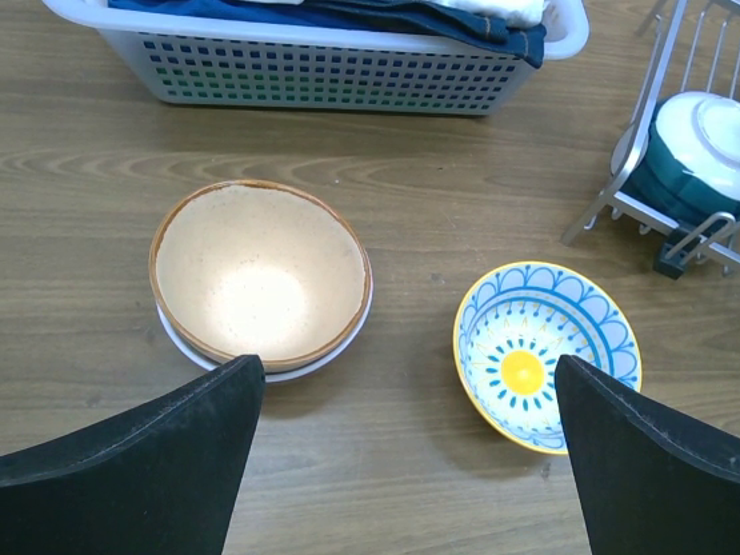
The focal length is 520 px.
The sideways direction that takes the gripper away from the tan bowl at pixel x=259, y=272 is right.
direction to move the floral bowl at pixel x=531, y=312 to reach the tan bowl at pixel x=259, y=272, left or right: left
